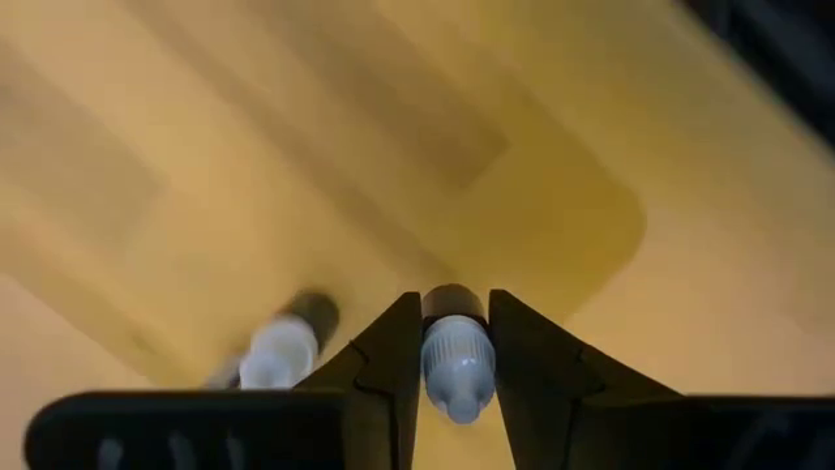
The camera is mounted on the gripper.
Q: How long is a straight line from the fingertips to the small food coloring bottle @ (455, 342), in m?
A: 0.024 metres away.
